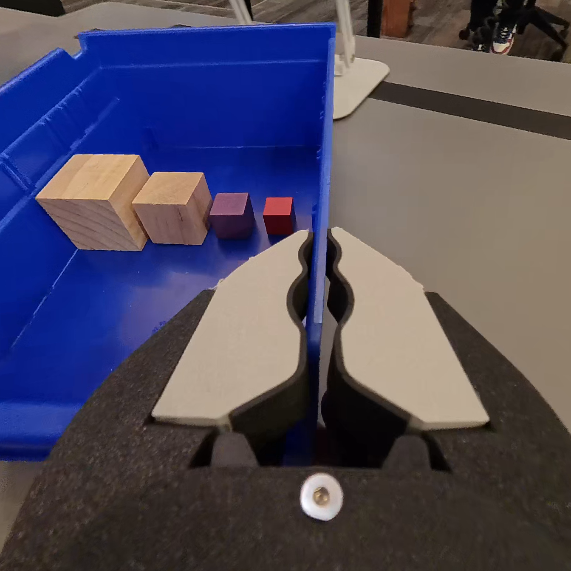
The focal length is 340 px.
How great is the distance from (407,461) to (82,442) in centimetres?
5.5

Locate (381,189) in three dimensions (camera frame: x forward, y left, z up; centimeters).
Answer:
(28.2, -8.5, 8.5)

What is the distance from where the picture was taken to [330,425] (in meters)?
0.179

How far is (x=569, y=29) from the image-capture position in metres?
2.088

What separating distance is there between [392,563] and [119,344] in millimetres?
210

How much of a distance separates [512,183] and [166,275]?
28.6cm

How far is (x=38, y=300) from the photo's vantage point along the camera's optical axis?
0.807 feet

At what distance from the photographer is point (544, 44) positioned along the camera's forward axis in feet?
6.458

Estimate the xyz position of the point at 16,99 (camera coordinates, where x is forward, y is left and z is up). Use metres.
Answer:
(0.229, 0.169, 0.121)

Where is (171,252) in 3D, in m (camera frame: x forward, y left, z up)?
(0.259, 0.081, 0.026)

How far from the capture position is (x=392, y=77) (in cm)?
40.3

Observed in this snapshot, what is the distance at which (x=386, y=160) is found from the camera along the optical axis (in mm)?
304

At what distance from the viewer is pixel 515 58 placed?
1.297 ft

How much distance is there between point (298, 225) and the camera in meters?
0.265

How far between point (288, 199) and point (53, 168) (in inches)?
6.49

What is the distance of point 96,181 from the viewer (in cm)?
23.3

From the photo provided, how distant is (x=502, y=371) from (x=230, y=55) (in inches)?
12.18
